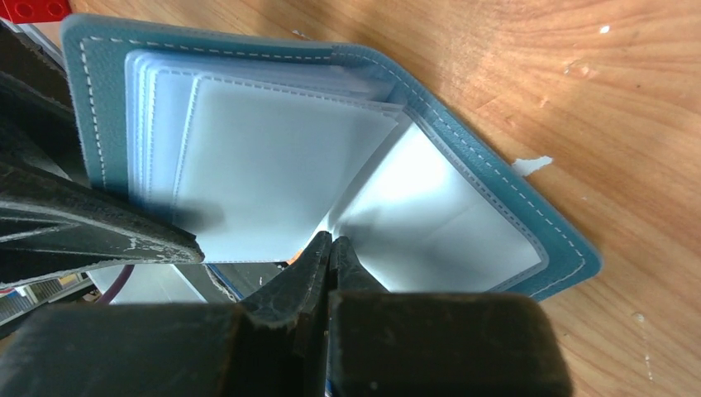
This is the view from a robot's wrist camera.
Input: Report the depth value at pixel x=526, y=26. Answer in centimetres. Answer in JSON.
Output: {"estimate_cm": 8.1}
Input: Work out which of pixel x=252, y=25 and pixel x=88, y=68 is closer to the camera. Answer in JSON.
Output: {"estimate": "pixel x=88, y=68"}
Input: depth of pixel x=40, y=73
Answer in centimetres. Answer in JSON.
Output: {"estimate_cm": 10.1}
Input: Pixel x=297, y=174: less than 20 centimeters from camera? Answer in JSON.
Output: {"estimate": true}
Input: Pixel x=650, y=317 is how far from the camera in centimetres? Answer in JSON.
Output: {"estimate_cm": 9.0}
Input: Taking 20 centimeters as the threshold, is pixel x=197, y=184 beyond it from the camera? Answer in JSON.
Output: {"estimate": false}
